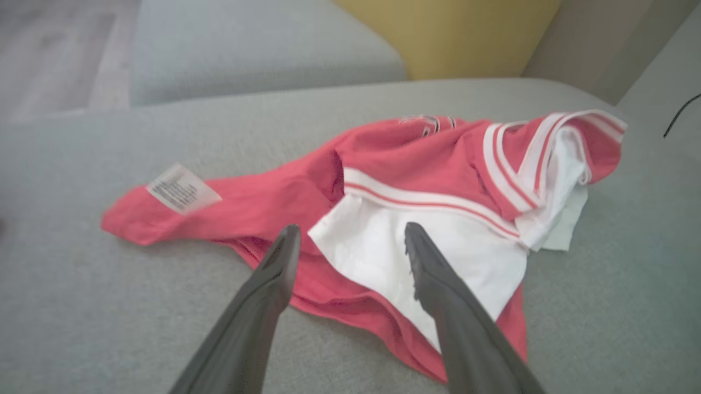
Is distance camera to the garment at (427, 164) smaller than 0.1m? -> no
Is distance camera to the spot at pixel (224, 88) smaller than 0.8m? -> yes
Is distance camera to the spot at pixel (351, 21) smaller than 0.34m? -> no
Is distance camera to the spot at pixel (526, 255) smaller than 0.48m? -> yes
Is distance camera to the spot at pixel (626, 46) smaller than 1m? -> yes
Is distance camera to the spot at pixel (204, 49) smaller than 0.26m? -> no
